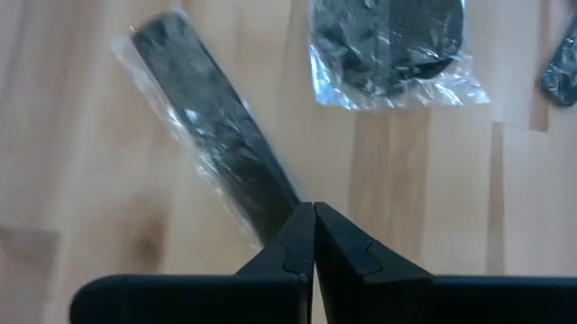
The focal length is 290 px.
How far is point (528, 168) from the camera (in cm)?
18.0
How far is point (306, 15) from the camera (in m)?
0.158
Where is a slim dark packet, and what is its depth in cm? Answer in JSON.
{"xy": [203, 125], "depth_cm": 14.1}
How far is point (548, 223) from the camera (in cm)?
18.0
